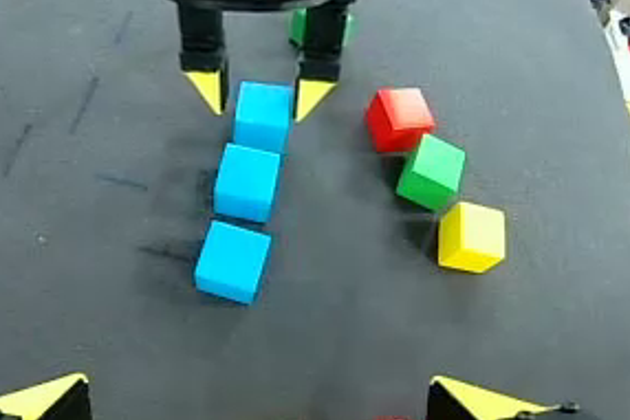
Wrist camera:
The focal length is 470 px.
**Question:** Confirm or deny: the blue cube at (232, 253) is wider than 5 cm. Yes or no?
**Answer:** no

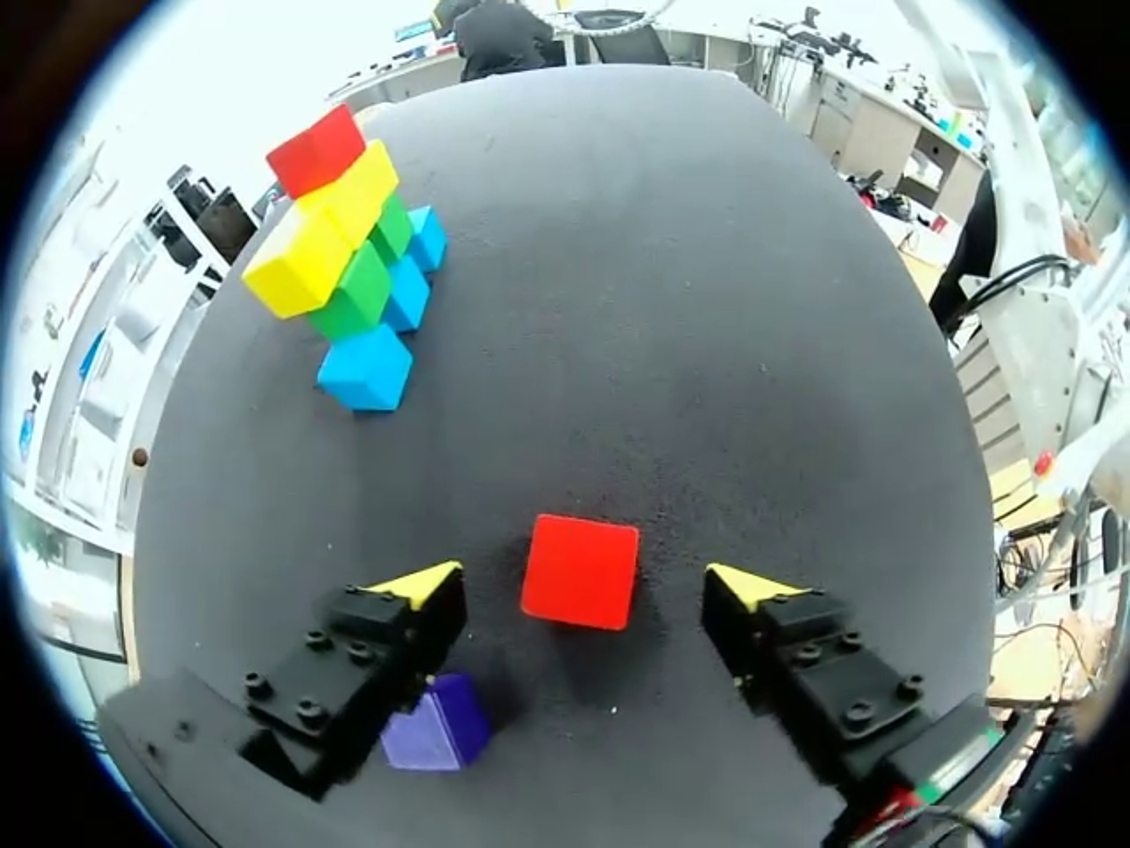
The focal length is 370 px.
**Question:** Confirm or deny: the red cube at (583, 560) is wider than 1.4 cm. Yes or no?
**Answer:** yes

